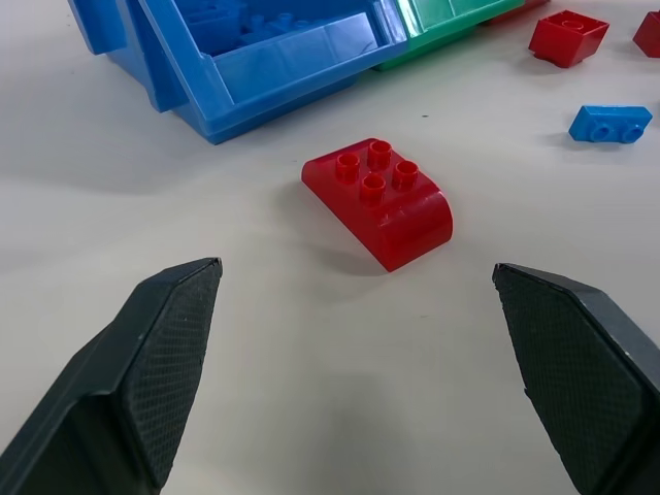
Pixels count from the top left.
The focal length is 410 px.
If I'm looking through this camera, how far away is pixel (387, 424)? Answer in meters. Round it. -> About 0.11 m.
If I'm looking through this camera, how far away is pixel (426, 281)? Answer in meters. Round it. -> About 0.14 m.
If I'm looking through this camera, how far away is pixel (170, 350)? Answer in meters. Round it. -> About 0.07 m.
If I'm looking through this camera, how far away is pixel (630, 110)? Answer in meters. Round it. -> About 0.19 m.
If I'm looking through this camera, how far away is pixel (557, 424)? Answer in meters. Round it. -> About 0.07 m.
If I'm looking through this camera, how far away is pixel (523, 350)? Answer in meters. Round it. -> About 0.09 m.
